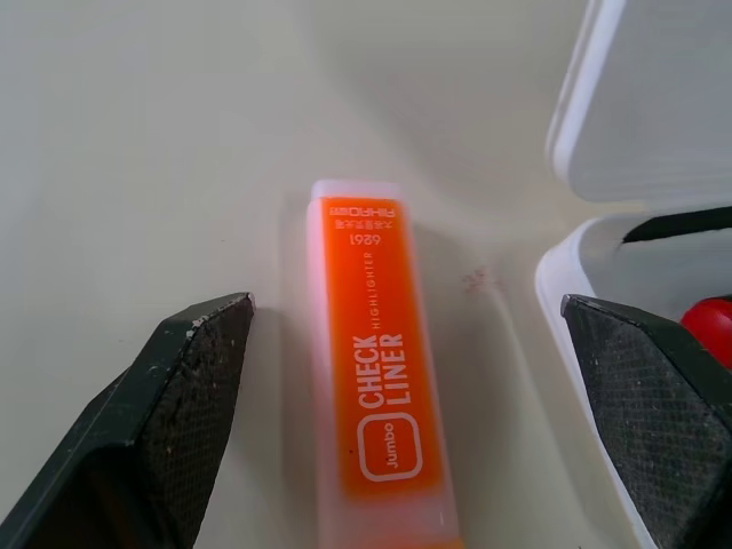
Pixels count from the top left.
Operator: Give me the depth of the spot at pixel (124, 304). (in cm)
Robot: 10.4 cm.
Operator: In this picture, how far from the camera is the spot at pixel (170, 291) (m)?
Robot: 0.107 m.
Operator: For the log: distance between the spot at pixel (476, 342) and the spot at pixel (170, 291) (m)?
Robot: 0.076 m.
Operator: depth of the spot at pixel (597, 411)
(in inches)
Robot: 3.4 in.
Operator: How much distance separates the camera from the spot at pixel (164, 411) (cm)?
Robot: 6.1 cm.
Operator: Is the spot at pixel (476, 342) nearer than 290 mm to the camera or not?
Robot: Yes.
